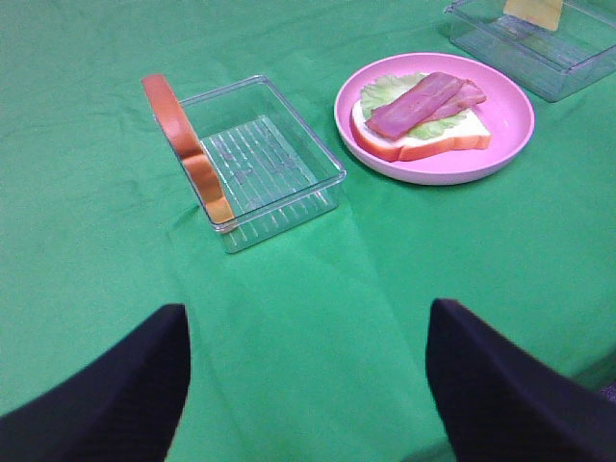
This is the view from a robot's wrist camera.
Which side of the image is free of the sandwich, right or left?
left
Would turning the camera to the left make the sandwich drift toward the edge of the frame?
yes
